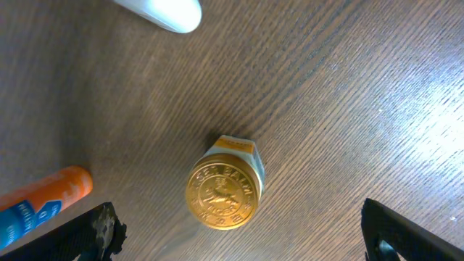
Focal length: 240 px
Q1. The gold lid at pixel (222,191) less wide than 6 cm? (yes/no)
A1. yes

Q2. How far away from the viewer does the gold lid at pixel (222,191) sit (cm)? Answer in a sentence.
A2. The gold lid at pixel (222,191) has a depth from the camera of 11.9 cm.

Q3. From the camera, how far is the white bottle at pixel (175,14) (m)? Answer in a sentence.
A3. The white bottle at pixel (175,14) lies at roughly 0.125 m from the camera.

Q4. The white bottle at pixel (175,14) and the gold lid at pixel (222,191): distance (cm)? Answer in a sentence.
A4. The 3D distance between the white bottle at pixel (175,14) and the gold lid at pixel (222,191) comes to 9.6 cm.

